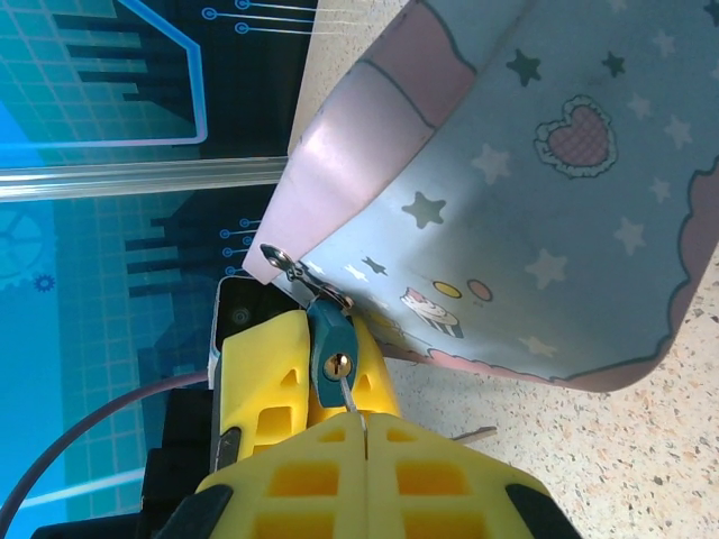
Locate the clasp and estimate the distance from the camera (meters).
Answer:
(287, 267), 0.145 meters

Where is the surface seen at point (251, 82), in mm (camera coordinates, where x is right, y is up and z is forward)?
(-166, 289, 659)

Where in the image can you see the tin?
(539,225)

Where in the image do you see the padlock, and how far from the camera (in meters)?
(321, 337), 0.123 meters

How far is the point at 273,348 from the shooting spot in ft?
0.428

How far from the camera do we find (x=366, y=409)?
13.7cm

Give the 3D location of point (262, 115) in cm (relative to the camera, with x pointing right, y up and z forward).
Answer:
(-16.5, 26.6, 73.4)

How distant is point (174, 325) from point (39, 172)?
1.119ft

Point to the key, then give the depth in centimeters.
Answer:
(347,395), 12.5 centimeters

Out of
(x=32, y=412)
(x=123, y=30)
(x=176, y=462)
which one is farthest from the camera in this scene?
(x=32, y=412)

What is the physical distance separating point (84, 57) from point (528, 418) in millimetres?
650

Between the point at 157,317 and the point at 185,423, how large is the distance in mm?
631

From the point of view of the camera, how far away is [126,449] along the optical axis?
67.4cm

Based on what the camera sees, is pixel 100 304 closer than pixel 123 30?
No

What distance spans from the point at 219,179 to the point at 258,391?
0.772m

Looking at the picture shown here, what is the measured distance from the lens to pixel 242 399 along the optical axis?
0.126 meters

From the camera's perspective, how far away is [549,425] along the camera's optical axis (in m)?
0.231

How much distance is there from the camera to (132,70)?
1.933ft

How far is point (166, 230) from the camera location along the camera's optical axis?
79.3 cm

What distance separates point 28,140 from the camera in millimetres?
672

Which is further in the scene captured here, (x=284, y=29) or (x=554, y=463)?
(x=284, y=29)
